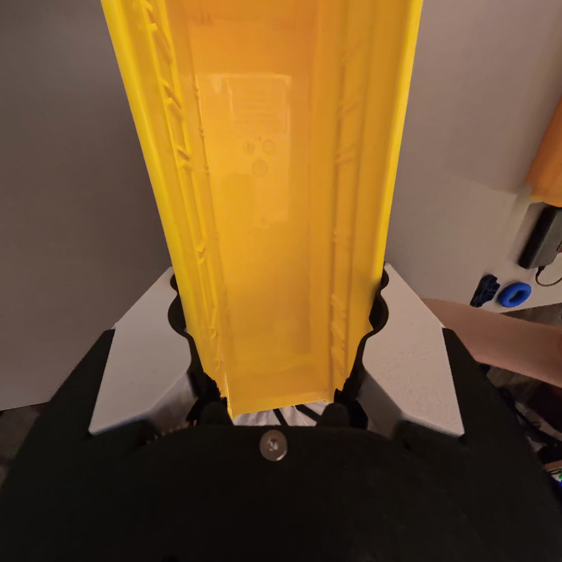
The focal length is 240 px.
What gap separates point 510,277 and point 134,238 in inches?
29.69

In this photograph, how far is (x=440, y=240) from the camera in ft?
1.375

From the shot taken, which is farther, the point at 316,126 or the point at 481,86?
the point at 481,86

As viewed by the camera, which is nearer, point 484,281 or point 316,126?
point 316,126

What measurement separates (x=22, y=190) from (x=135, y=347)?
14.30 inches

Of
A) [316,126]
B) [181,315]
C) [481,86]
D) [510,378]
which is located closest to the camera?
[181,315]

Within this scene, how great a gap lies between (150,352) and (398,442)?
0.076m

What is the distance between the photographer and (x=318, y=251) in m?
0.186

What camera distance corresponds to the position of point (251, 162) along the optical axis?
0.175 m

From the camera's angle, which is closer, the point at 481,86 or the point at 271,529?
the point at 271,529

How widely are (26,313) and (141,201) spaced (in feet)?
0.898

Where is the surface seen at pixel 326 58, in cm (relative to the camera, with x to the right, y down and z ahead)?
(2.7, -13.0, 13.8)

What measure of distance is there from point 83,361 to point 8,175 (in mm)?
362

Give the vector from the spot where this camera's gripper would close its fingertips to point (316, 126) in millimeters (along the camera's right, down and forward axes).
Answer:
(25, -91, 8)

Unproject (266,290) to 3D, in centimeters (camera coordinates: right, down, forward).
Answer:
(-1.4, 0.9, 21.6)

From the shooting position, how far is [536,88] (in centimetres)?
31.5

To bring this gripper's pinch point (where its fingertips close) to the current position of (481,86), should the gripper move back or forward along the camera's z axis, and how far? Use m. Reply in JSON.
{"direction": "forward", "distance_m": 0.151}

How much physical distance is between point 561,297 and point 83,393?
36.92 inches

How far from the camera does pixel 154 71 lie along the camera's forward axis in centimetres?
9.1

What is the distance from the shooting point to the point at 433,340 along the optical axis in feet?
0.259

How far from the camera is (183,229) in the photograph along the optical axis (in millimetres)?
105

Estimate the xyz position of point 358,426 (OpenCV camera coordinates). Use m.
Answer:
(0.033, 0.062, 0.100)

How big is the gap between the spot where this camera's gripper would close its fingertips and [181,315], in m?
0.073

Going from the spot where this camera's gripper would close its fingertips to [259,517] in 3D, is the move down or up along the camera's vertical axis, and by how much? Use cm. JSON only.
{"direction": "down", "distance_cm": 5.5}

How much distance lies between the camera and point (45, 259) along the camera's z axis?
0.333 meters

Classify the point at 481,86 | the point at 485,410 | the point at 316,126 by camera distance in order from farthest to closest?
the point at 481,86 > the point at 316,126 > the point at 485,410

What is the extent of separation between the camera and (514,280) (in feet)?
1.767
